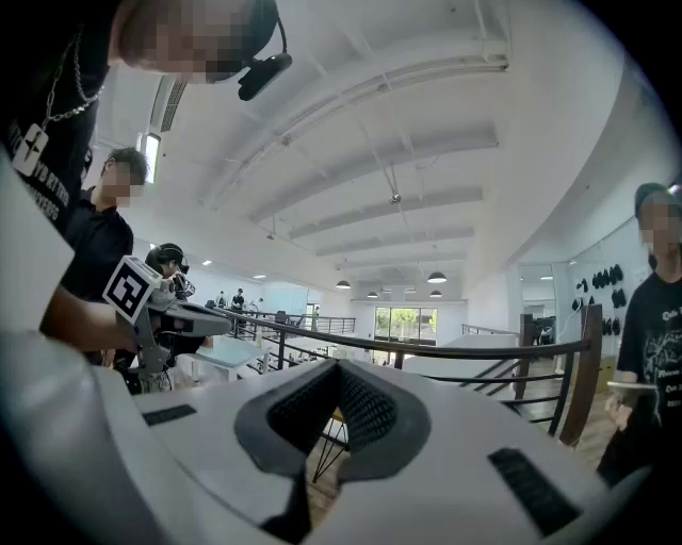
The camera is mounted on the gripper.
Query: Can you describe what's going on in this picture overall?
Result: A wide-angle view looks past a pale gripper with dark textured pads into a bright, white-ceilinged room. Several people in dark clothes stand around, and another device with a black-and-white square marker is on the left. Dark railings run across the middle, with hanging lamps and a bright window in the distance.
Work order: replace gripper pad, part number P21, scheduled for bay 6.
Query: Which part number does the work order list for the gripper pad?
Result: The work order lists part number P21.
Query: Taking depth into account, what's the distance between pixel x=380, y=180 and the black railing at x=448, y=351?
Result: From pixel x=380, y=180 to the black railing at x=448, y=351 it is 10.1 feet.
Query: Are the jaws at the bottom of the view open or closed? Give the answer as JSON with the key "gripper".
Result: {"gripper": "open"}
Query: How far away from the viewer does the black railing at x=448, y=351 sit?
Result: From where the picture was taken, the black railing at x=448, y=351 is about 3.1 feet away.
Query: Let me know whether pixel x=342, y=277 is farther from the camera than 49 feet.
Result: No.
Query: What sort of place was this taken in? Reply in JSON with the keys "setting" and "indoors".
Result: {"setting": "large, bright open-plan room with a white ceiling and an upper level edged by railings", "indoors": true}
